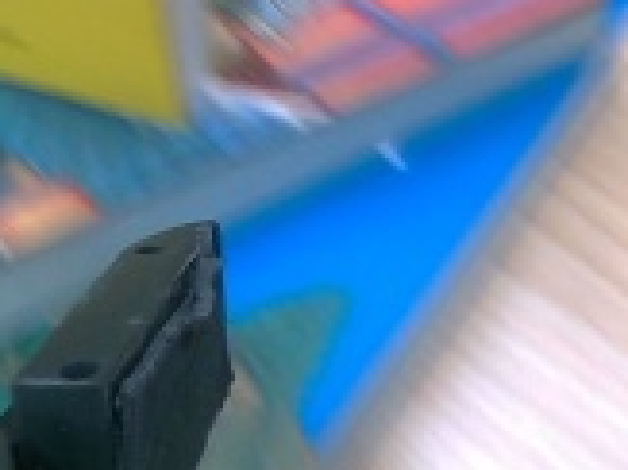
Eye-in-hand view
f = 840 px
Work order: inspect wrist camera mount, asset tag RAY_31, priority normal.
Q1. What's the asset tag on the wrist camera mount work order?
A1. RAY_31

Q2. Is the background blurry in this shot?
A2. Yes, very blurry

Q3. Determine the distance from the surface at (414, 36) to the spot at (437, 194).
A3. 36 mm

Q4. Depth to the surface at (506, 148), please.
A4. 192 mm

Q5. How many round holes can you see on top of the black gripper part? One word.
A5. Two

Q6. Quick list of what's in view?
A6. A black gripper finger, a blurry bright blue area with grey edges, a yellow patch, some reddish patches and a pale wood-like surface.

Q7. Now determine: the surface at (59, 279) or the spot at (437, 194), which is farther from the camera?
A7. the spot at (437, 194)

